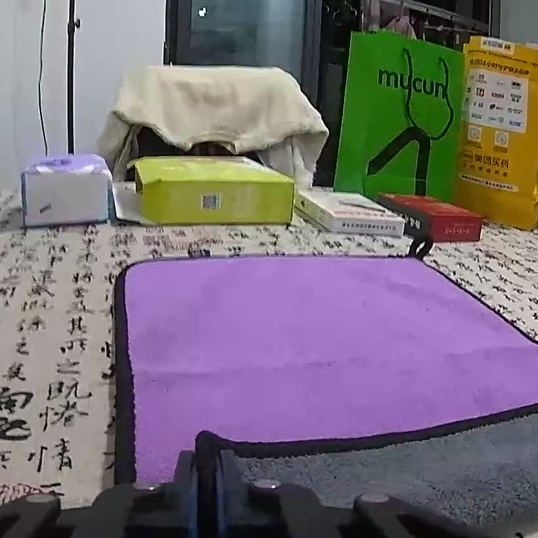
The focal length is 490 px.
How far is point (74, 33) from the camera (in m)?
1.50
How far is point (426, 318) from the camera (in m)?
0.32
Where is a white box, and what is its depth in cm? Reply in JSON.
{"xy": [62, 190], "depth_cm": 49.1}
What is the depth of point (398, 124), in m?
0.62
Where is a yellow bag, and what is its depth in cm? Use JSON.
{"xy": [511, 81], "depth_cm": 57.8}
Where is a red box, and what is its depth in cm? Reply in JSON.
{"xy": [441, 220], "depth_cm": 52.0}
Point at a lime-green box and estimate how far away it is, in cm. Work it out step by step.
Position in the image: (182, 190)
Endpoints: (136, 190), (293, 190)
Apparent size = 293 - 136 = 157 px
True size: about 17.4 cm
Depth = focal length * true size / apparent size = 490 * 17.4 / 157 = 54.3 cm
